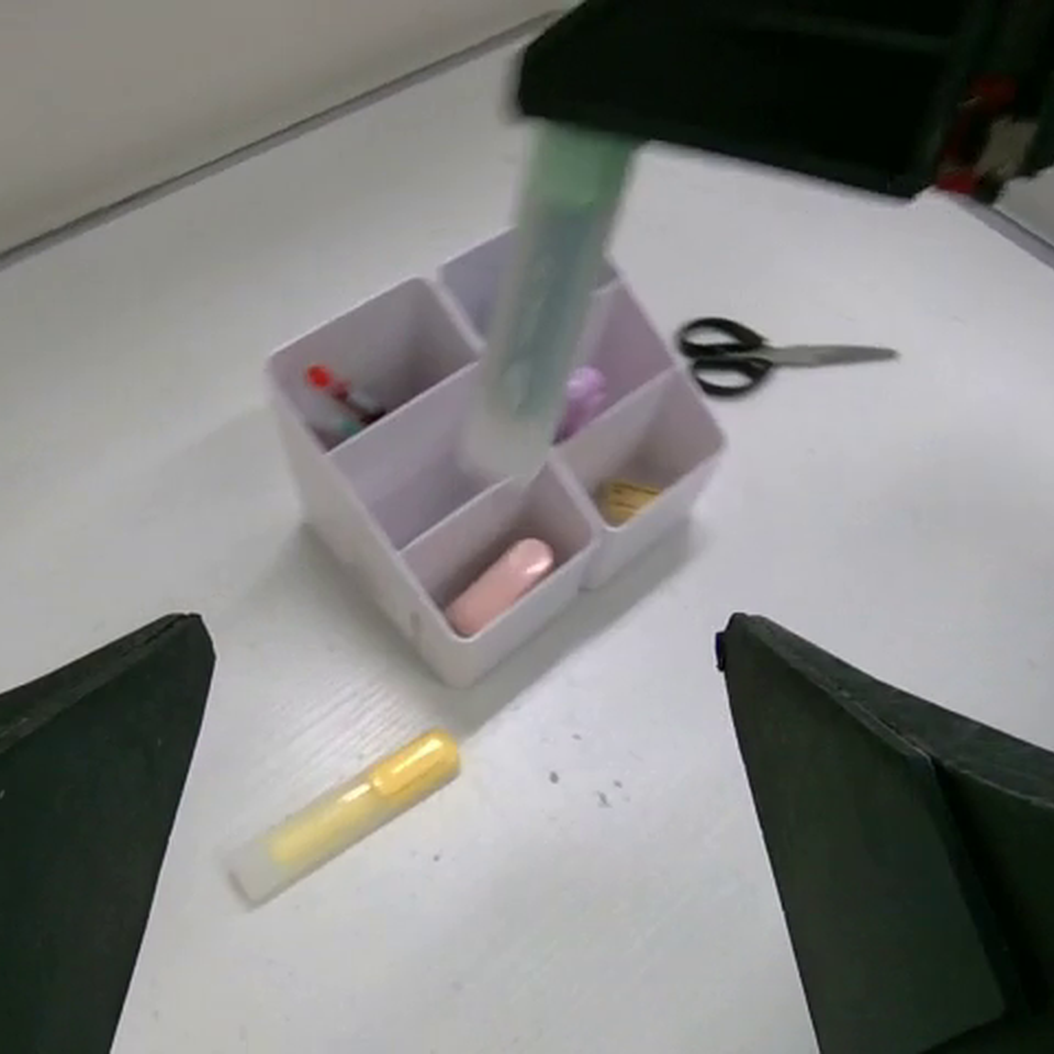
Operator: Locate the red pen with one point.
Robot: (345, 394)
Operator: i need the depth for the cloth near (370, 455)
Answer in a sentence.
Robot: I don't see the cloth anywhere in the frame.
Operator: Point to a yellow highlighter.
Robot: (343, 815)
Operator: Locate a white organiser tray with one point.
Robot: (365, 517)
